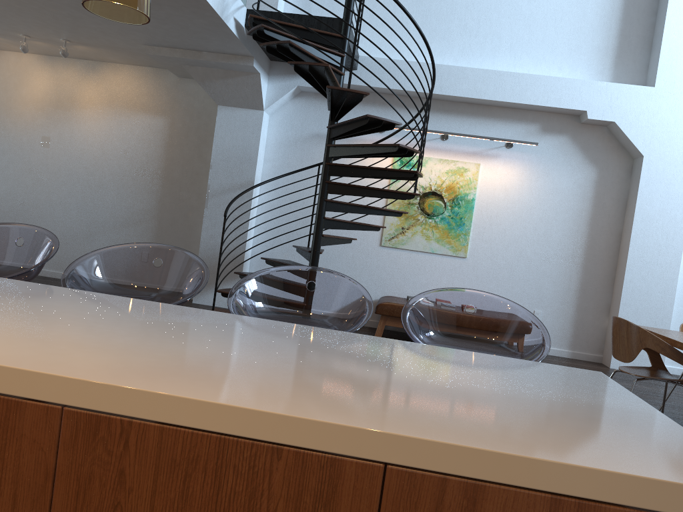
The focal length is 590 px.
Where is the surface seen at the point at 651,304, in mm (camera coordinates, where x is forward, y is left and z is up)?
(6985, -3667, -571)

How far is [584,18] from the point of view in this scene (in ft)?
23.9

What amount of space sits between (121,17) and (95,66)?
24.2ft

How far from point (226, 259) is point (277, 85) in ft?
7.49

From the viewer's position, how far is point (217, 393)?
3.41 feet

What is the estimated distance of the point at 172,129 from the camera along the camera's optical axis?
310 inches

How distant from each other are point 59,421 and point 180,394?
0.72 ft

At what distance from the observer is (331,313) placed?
231 centimetres

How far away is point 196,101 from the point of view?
7833 millimetres

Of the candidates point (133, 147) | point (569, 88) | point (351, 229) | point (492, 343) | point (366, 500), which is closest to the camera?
point (366, 500)

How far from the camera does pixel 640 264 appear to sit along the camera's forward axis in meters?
6.99

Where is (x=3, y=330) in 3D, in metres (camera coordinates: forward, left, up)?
(1.27, 0.73, -0.16)

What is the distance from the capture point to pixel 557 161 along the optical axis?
7351mm

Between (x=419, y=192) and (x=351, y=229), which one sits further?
(x=419, y=192)

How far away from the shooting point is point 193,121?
7.84m

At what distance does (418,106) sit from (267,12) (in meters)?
2.30

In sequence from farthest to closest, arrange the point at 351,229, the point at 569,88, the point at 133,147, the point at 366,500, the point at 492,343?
the point at 133,147, the point at 569,88, the point at 351,229, the point at 492,343, the point at 366,500

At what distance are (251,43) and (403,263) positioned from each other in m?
3.21

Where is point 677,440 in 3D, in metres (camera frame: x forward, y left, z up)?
(1.15, -0.65, -0.36)

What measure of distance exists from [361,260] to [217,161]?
2.23m

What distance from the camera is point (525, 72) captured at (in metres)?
7.37

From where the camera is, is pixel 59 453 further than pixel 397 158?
No

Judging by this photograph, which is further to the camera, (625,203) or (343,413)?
(625,203)
